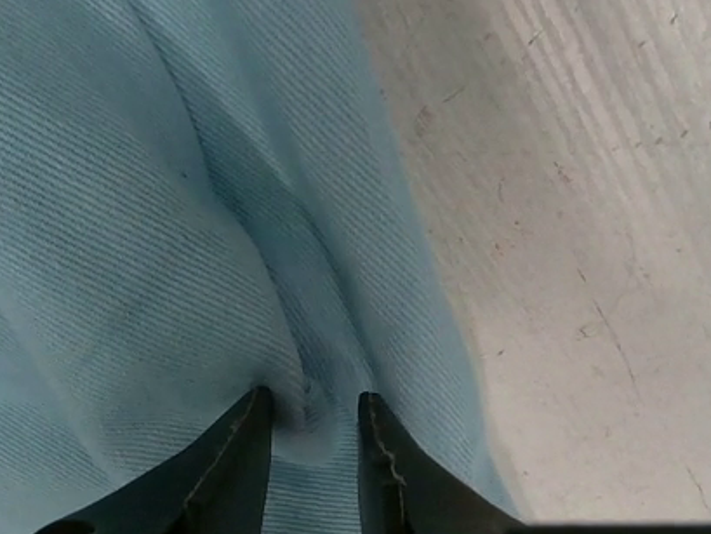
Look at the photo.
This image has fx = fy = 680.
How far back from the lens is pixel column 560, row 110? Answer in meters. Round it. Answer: 0.15 meters
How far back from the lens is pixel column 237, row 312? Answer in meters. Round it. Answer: 0.15 meters
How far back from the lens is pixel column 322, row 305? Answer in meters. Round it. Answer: 0.16 meters
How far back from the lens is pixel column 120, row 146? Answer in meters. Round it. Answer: 0.14 meters
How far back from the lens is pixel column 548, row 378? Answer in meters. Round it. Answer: 0.17 meters
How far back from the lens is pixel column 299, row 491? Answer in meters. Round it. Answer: 0.16 meters
